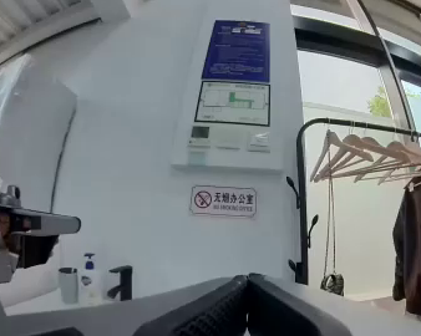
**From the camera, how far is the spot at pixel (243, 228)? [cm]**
65.7 cm

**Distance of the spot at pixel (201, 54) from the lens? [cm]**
86.8 cm

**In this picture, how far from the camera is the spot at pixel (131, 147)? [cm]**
81.4 cm

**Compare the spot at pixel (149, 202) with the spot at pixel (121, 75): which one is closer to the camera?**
the spot at pixel (149, 202)

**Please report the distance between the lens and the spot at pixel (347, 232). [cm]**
76.0 cm

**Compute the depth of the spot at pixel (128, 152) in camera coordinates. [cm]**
80.9 cm

